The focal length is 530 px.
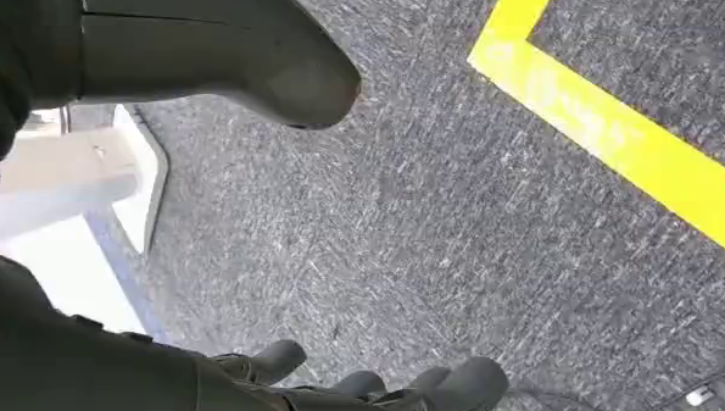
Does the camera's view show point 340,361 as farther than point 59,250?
No

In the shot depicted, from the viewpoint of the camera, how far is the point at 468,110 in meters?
0.663

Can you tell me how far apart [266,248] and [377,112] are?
0.352 meters

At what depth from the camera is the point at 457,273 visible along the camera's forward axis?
2.295ft

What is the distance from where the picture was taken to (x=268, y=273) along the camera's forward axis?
0.967 m

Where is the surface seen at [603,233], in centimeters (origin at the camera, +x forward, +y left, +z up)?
(57.0, -26.1, -3.1)

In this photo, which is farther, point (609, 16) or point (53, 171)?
point (53, 171)

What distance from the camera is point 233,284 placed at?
1.046 metres

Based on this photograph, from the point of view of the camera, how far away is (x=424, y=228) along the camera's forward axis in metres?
0.726

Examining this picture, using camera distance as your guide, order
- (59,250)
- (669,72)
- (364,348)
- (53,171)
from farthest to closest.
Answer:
(59,250), (53,171), (364,348), (669,72)

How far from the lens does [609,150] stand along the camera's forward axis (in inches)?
21.93

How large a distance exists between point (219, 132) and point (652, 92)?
735 mm

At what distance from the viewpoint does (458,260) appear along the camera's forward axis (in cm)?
69.6

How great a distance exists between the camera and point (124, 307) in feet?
4.594

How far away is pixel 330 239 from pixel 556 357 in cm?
38.7

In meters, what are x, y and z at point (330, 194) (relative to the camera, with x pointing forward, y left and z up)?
(0.838, 0.051, 0.016)

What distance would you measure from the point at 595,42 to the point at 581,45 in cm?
1.4

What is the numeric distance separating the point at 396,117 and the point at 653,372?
1.439ft

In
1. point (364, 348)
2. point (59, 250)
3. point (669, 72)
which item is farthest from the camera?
point (59, 250)

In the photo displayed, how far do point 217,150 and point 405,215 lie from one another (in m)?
0.454

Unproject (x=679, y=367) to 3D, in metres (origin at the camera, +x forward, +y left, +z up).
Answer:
(0.529, -0.325, -0.167)

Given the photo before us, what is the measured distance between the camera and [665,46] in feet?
1.689

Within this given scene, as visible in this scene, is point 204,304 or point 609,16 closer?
point 609,16
